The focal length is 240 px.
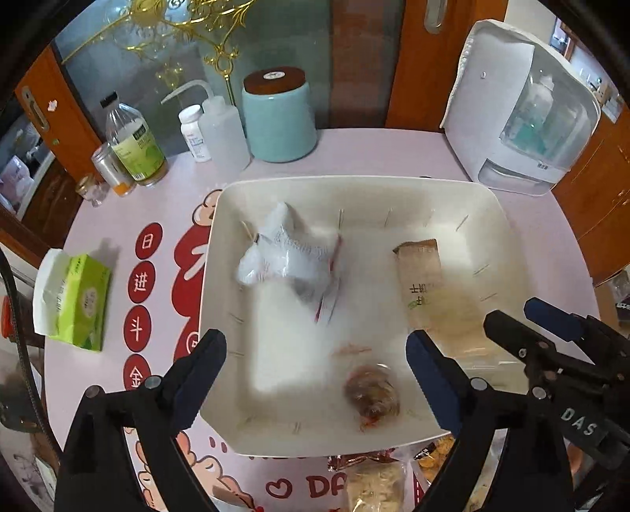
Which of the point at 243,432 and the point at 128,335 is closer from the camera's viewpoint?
the point at 243,432

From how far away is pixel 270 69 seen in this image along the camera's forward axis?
266 millimetres

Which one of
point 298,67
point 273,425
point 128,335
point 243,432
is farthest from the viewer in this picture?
point 298,67

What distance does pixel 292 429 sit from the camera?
0.650 ft

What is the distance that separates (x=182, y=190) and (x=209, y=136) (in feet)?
0.358

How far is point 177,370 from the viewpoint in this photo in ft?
0.244

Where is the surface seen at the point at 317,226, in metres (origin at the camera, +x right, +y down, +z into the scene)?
(0.006, -0.050, 0.294)

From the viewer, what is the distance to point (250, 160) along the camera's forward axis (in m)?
0.358

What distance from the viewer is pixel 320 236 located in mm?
296

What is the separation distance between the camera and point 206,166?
1.202 ft

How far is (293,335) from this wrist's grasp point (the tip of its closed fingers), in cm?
12.7

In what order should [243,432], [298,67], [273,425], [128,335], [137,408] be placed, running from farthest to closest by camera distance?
1. [298,67]
2. [128,335]
3. [273,425]
4. [243,432]
5. [137,408]

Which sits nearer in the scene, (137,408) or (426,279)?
(137,408)

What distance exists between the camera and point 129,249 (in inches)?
11.93

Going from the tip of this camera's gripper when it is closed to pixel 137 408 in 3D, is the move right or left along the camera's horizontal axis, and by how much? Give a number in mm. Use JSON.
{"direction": "left", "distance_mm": 56}

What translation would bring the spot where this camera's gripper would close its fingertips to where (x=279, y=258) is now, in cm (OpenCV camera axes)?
(-3.1, -4.2, 9.1)

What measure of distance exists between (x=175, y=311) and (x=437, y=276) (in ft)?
1.055

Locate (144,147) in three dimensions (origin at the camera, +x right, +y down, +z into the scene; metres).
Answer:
(-0.277, -0.197, 0.290)

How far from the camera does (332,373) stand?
23.2cm

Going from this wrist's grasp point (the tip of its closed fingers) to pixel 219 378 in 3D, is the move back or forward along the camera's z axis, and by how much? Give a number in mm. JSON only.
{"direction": "forward", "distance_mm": 47}

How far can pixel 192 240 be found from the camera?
0.305 metres

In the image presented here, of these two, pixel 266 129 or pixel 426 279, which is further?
pixel 266 129

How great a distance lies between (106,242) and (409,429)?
50.7 centimetres

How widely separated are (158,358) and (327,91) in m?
0.510

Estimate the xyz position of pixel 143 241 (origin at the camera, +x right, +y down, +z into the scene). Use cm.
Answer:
(-26.3, -4.0, 30.8)

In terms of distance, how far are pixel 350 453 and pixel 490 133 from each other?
41.0 cm

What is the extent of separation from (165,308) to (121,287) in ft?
0.327
